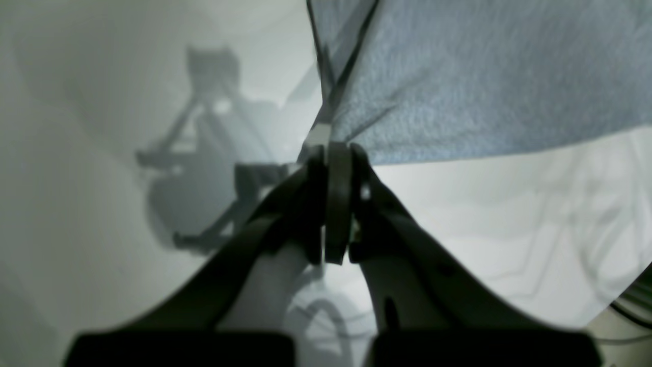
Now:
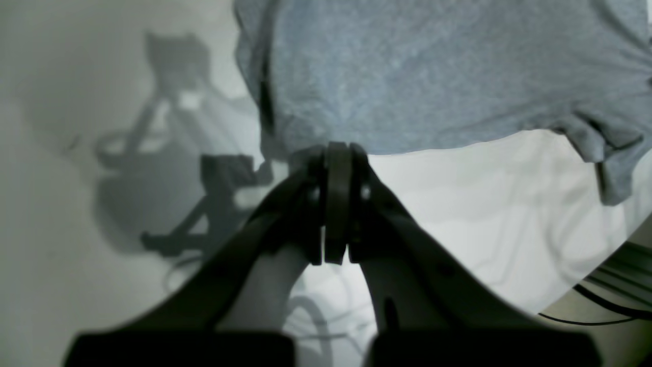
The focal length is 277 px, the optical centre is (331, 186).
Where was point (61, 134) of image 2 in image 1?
[108, 139]
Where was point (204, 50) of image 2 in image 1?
[239, 63]
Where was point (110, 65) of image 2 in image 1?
[154, 77]
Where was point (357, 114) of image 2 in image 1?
[384, 127]
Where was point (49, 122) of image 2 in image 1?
[98, 128]
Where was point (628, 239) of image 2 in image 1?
out of view
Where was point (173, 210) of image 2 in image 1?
[205, 213]
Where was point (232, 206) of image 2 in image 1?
hidden
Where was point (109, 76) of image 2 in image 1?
[152, 87]
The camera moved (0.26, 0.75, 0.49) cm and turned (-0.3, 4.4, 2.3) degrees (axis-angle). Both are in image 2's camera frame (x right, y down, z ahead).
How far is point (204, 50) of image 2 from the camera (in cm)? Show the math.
Match in image 1: (239, 63)
Lens distortion: small
With the camera's turn undone = (239, 63) rotated by (0.3, -4.4, -2.3) degrees = (209, 62)
Disparity in y = 62 − 50 = 12 px
Pixels from centre = 62 − 186 = -124 px
Depth = (focal length × move down − pixels from centre × move ahead) / disparity = (277 × 0.75 − (-124) × 0.49) / 12 = (207.75 − (-60.76)) / 12 = 268.51 / 12 = 22.4 cm
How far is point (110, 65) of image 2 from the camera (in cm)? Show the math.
Match in image 1: (154, 77)
Lens distortion: small
With the camera's turn undone = (154, 77) rotated by (0.3, -4.4, -2.3) degrees = (117, 77)
Disparity in y = 77 − 65 = 12 px
Pixels from centre = 77 − 186 = -109 px
Depth = (focal length × move down − pixels from centre × move ahead) / disparity = (277 × 0.75 − (-109) × 0.49) / 12 = (207.75 − (-53.41)) / 12 = 261.16 / 12 = 21.8 cm
